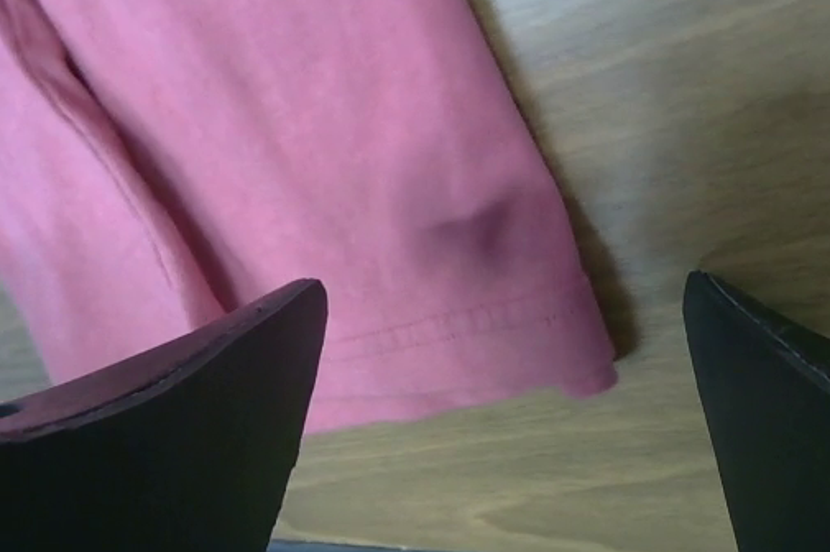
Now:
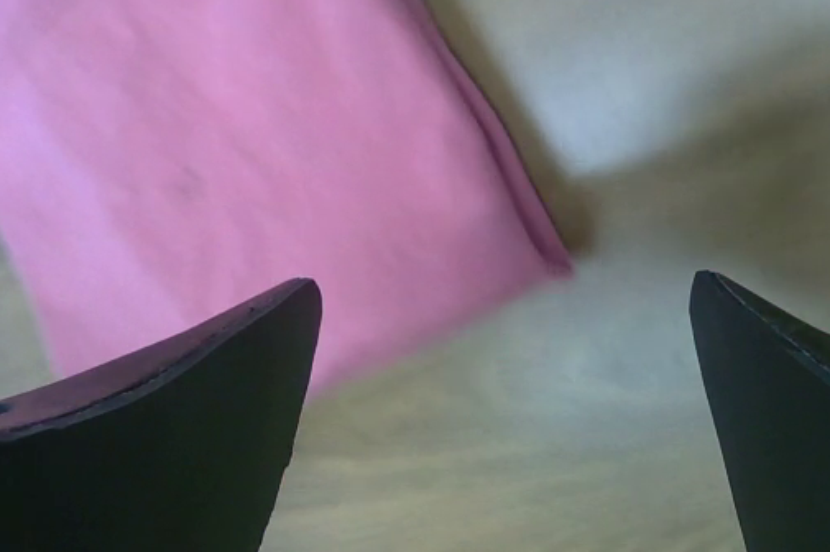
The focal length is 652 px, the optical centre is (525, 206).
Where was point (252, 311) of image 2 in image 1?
on the gripper
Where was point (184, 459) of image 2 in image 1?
on the gripper
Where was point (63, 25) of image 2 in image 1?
out of view
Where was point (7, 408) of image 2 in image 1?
on the gripper
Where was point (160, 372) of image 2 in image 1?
on the gripper
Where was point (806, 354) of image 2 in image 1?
on the gripper
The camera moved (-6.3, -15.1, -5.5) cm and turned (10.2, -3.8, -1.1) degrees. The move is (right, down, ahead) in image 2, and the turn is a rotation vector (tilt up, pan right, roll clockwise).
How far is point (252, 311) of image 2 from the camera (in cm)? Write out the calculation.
Same point in image 1: it moves with the camera, so can't triangulate
Depth by eye ≈ 11.8 cm
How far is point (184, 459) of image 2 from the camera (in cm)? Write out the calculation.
Same point in image 1: it moves with the camera, so can't triangulate
Depth by eye ≈ 9.1 cm
